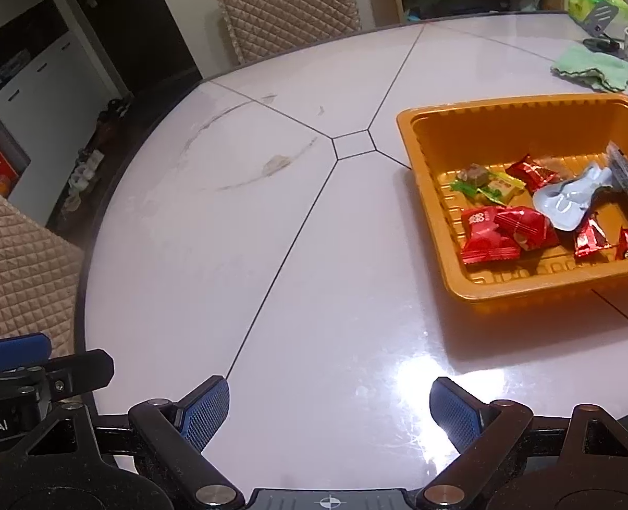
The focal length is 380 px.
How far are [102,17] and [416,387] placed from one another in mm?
3411

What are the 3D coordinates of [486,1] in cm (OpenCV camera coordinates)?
(68.1, -105.8, 123.1)

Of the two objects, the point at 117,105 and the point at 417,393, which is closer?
the point at 417,393

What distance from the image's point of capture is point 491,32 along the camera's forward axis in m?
0.578

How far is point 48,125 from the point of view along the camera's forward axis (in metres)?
2.016

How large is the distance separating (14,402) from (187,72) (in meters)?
3.248

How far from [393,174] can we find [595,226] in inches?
8.27

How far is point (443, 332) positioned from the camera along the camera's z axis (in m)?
0.280

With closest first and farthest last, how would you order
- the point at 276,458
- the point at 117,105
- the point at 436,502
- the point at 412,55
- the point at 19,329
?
the point at 436,502, the point at 276,458, the point at 412,55, the point at 19,329, the point at 117,105

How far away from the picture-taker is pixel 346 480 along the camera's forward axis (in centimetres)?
23.3

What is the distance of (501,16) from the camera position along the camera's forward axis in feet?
2.048

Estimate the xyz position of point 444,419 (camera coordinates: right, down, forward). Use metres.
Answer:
(0.041, 0.051, 0.109)

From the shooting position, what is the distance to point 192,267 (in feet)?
1.295

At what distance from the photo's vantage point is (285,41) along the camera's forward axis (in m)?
1.183

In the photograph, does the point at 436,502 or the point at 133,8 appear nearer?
the point at 436,502

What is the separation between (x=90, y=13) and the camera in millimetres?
2306

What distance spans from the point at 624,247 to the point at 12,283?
3.779ft
